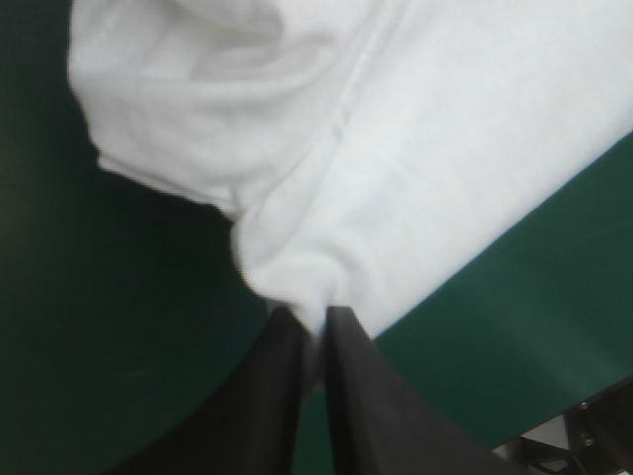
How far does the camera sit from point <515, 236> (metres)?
0.193 m
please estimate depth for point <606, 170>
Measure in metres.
0.193 m
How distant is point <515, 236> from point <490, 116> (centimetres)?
6.0 cm
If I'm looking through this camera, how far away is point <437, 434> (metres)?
0.068 m
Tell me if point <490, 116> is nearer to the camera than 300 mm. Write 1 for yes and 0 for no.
1
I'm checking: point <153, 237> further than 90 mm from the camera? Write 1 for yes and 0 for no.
1
